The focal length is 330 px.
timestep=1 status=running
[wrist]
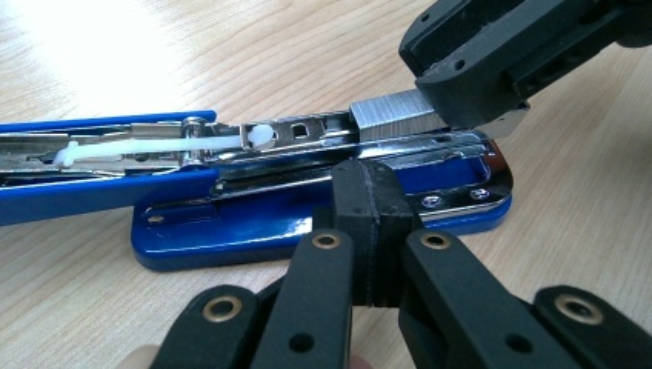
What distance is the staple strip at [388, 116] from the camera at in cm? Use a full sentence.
Seen from the camera, the staple strip at [388, 116] lies at a depth of 9.4 cm.

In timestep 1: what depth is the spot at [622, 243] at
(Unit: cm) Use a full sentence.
Measured from the camera, the spot at [622, 243] is 12.5 cm away.

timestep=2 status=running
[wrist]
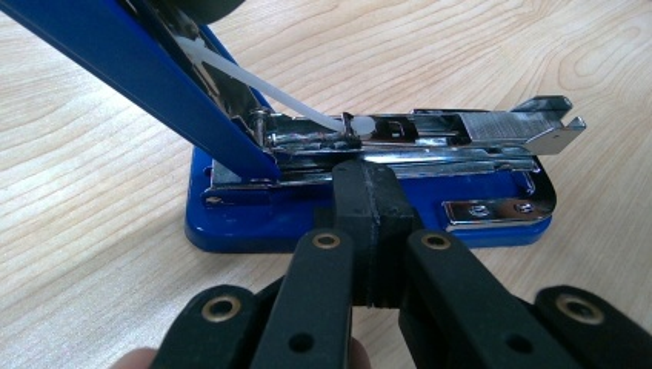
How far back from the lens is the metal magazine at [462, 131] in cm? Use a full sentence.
Looking through the camera, the metal magazine at [462, 131] is about 11.0 cm away.

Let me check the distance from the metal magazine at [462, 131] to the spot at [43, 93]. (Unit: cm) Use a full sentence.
From the metal magazine at [462, 131] to the spot at [43, 93] it is 16.6 cm.

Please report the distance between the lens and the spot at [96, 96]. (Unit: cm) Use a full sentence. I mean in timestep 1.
Measured from the camera, the spot at [96, 96] is 14.8 cm away.

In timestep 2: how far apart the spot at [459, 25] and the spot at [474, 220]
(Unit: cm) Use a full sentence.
The straight-line distance between the spot at [459, 25] and the spot at [474, 220] is 15.6 cm.

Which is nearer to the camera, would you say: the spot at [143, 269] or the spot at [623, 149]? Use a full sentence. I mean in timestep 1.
Out of the spot at [143, 269] and the spot at [623, 149], closest to the camera is the spot at [143, 269].

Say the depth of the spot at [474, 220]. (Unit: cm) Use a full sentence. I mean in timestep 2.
Measured from the camera, the spot at [474, 220] is 11.2 cm away.

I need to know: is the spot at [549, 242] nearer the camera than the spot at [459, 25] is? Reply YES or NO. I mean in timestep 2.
YES.

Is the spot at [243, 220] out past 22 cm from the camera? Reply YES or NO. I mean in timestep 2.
NO.

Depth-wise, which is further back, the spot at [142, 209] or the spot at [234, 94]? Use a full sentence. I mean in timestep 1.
From the camera's viewpoint, the farther of the spot at [142, 209] and the spot at [234, 94] is the spot at [234, 94].

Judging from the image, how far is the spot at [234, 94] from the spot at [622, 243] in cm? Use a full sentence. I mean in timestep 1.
Measured in 3D, the distance from the spot at [234, 94] to the spot at [622, 243] is 17.0 cm.

